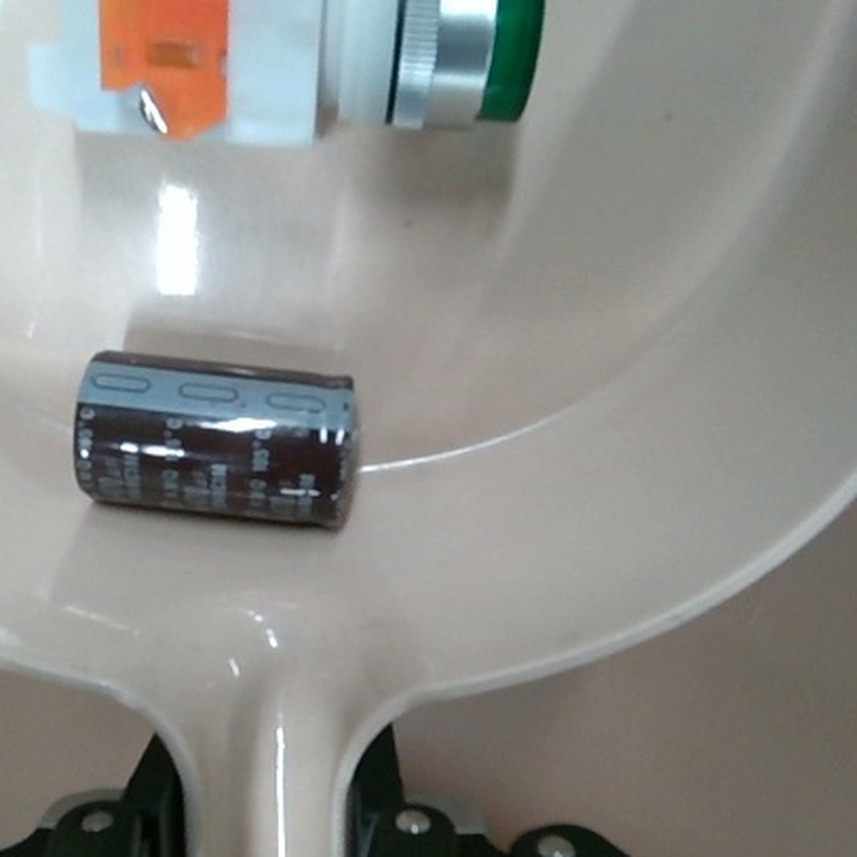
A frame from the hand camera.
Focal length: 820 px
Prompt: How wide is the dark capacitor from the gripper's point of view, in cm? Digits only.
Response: 3.1

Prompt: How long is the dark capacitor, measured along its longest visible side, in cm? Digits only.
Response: 5.6

